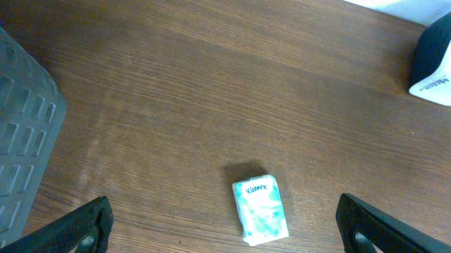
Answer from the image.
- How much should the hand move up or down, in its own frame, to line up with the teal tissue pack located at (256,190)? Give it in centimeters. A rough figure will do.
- Move 12 cm down.
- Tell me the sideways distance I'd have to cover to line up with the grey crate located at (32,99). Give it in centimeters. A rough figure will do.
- It comes to 18 cm left.
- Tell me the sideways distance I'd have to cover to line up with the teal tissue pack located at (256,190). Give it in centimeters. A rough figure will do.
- It comes to 4 cm right.
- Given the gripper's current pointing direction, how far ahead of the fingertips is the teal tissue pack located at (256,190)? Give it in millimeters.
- About 146 mm, forward only.
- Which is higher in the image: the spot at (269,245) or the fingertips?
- The fingertips are higher in the image.
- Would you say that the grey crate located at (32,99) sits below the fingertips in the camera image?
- No.
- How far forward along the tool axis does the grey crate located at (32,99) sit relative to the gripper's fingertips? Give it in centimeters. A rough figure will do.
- Estimated 13 cm.
